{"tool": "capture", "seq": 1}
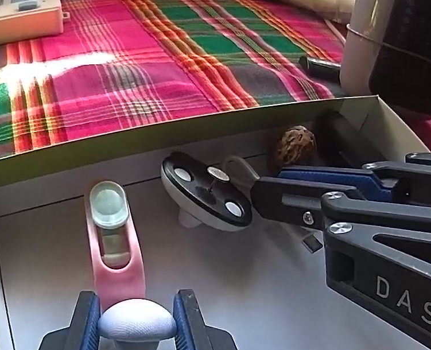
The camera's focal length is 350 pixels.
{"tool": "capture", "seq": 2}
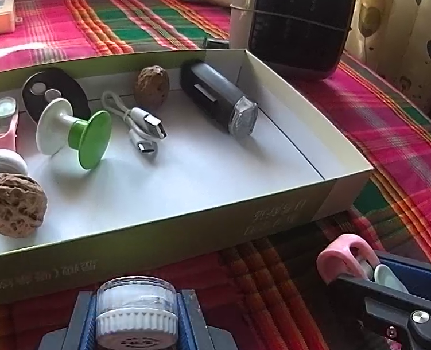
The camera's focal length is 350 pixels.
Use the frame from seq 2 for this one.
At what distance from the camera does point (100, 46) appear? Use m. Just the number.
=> 0.314
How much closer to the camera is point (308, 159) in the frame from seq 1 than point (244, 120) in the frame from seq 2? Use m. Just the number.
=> 0.055
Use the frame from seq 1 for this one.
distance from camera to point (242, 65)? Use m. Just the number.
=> 0.268
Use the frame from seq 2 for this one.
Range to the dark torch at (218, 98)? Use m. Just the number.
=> 0.231
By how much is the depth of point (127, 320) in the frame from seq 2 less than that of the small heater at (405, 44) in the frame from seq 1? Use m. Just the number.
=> 0.132
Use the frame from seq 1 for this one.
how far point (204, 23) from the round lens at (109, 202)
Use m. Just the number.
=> 0.257
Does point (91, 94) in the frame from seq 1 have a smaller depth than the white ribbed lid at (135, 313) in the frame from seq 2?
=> no
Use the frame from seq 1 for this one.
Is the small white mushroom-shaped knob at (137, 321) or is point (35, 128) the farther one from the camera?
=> point (35, 128)
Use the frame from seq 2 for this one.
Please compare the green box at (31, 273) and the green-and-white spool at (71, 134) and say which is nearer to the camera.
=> green box
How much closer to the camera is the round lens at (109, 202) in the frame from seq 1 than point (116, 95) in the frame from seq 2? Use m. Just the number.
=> 0.093
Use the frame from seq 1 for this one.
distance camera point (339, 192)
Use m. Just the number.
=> 0.124
